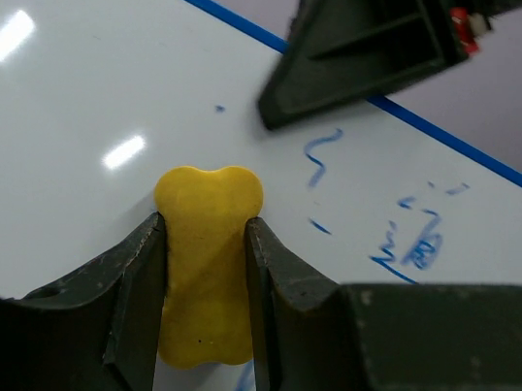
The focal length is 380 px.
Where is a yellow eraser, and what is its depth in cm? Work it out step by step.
Position in the image: (206, 207)
Endpoints: (208, 171), (208, 361)
Apparent span = 361 - 171 = 190 px
Actual span ≈ 6.9 cm
Distance = focal length × actual span / apparent span = 380 × 6.9 / 190 = 13.8 cm
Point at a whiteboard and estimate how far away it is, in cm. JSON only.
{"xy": [50, 134], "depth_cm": 15.3}
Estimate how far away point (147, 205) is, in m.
0.158
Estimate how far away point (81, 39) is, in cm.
15.4
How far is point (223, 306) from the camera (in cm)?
13.9
